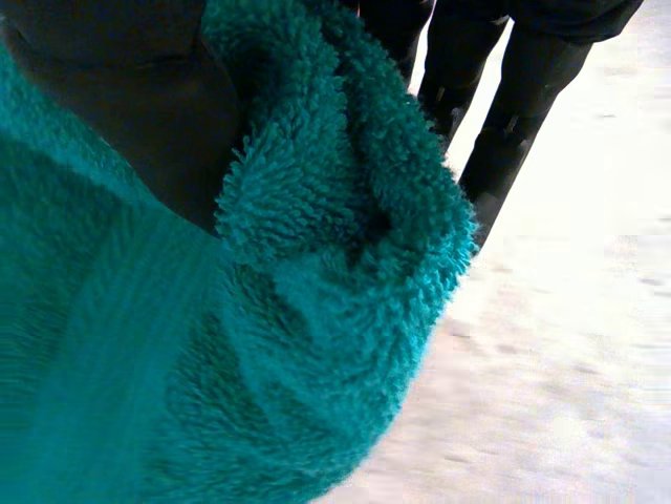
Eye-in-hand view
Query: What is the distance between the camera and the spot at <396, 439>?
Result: The spot at <396, 439> sits about 18.9 in away.
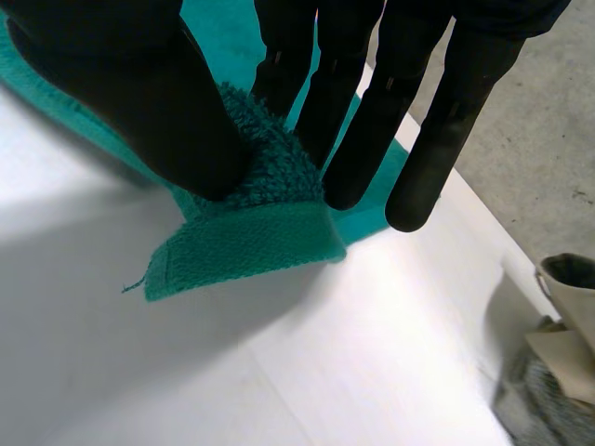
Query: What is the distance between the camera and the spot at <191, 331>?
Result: The spot at <191, 331> sits about 5.3 in away.
